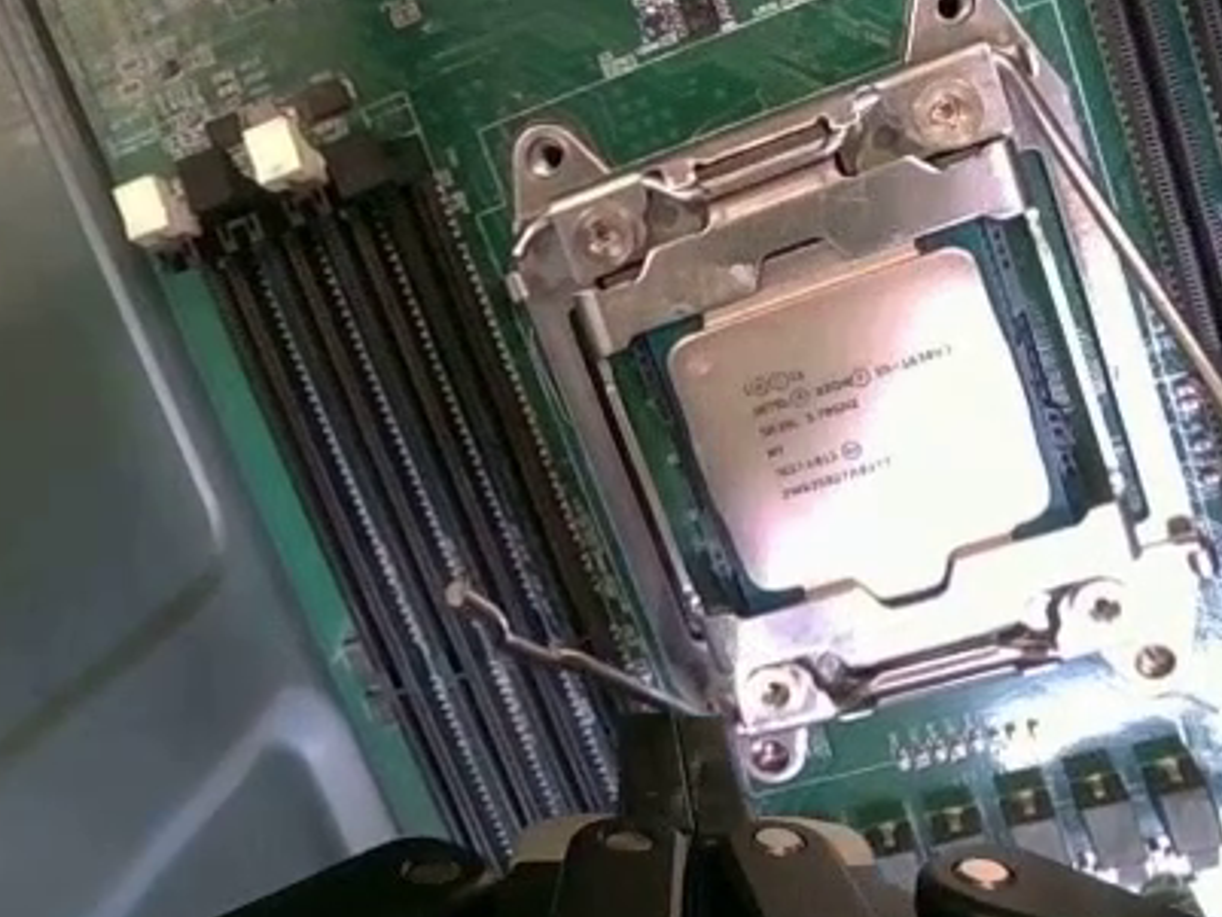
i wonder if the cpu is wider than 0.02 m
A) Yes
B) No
A
